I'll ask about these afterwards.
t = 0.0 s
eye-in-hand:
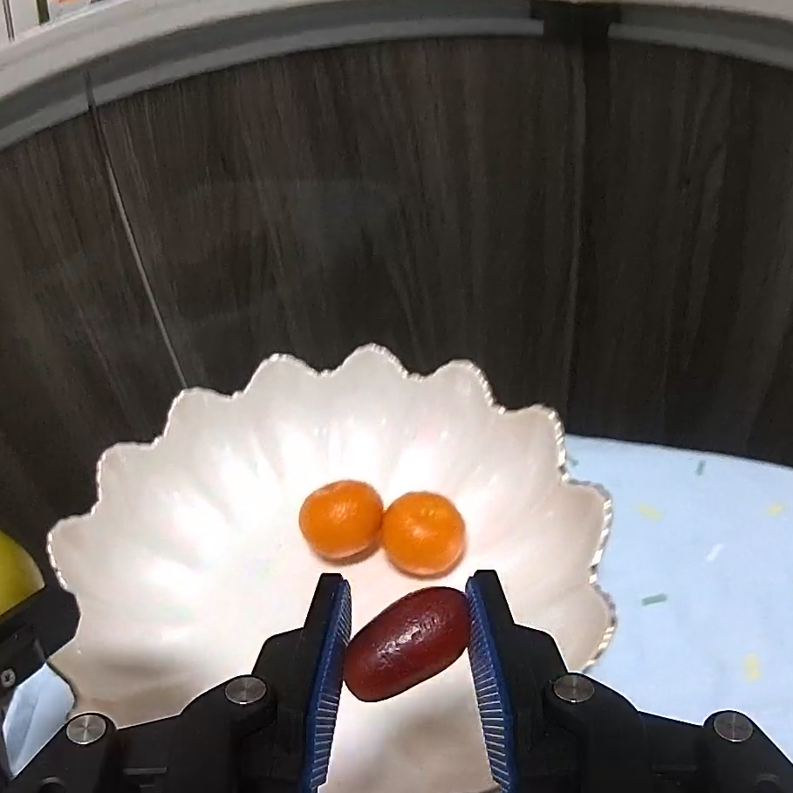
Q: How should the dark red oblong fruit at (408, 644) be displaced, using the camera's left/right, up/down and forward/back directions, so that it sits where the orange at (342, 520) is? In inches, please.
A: left 1.3 in, then up 0.0 in, then forward 7.1 in
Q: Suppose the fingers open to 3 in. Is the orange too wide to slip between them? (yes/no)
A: no
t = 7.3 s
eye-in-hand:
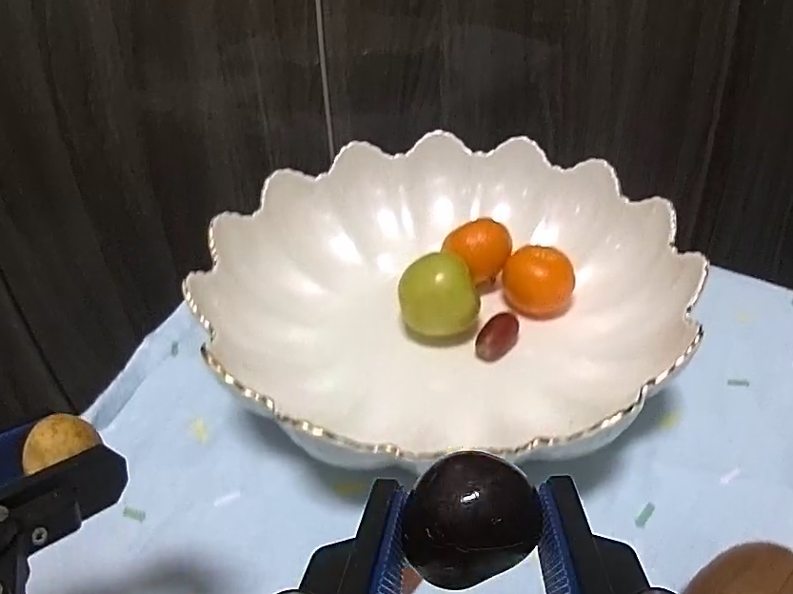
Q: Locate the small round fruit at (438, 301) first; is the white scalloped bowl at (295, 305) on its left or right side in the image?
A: left
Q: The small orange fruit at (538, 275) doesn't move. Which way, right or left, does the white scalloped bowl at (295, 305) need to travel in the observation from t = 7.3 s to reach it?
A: right
